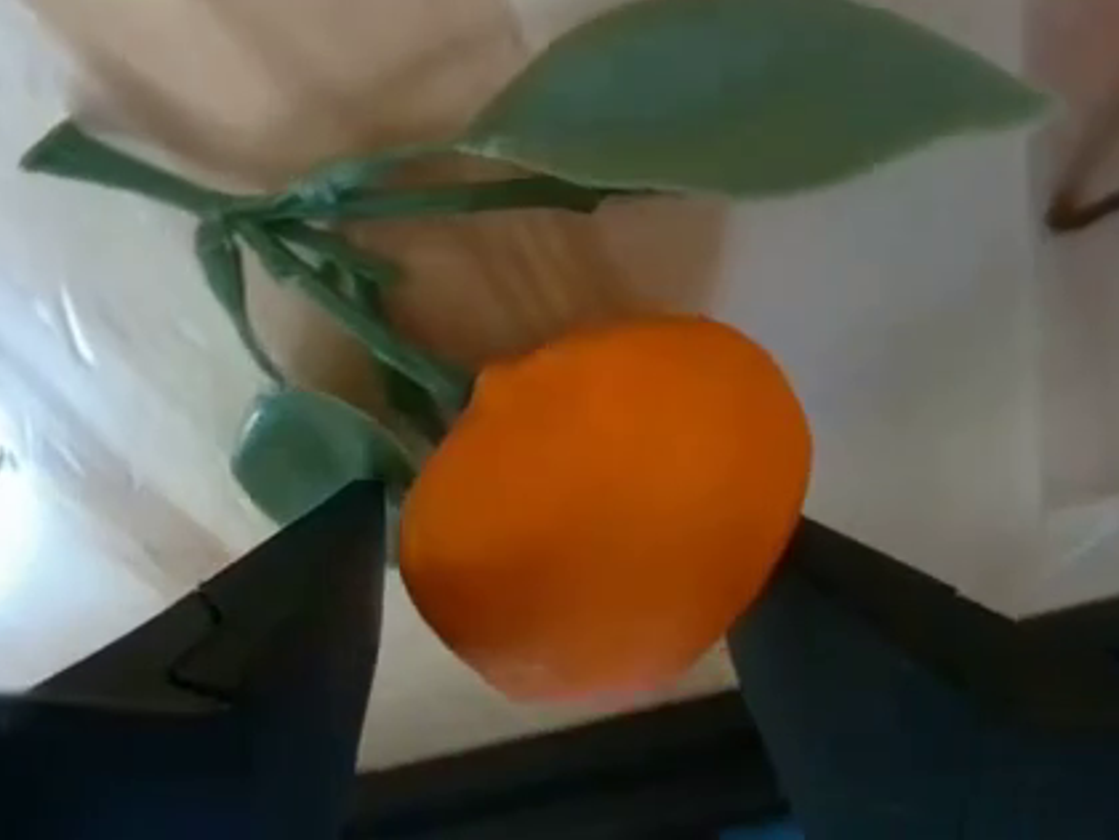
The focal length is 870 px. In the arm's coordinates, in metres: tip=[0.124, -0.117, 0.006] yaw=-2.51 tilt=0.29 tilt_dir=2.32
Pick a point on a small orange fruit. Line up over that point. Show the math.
Small orange fruit: pixel (603, 505)
Going straight down, the gripper lands at: (550, 518)
Gap right in the picture ≈ 0.002 m
Gap up in the picture ≈ 0.023 m
Picture right, in the arm's axes = (cos(yaw), sin(yaw)) = (cos(-2.51), sin(-2.51)) = (-0.807, -0.590)
Picture up, in the arm's axes = (-sin(yaw), cos(yaw)) = (0.590, -0.807)
Move = gap right * picture right + gap up * picture up = 0.002 * (-0.807, -0.590) + 0.023 * (0.590, -0.807) = (0.012, -0.020) m
Target = tip + move = (0.124, -0.117) + (0.012, -0.020) = (0.136, -0.137) m
Distance to move = sqrt(0.012^2 + (-0.020)^2) = 0.023 m
Lined up to begin with (within 0.02 m)? 0.023 >= 0.02, so no
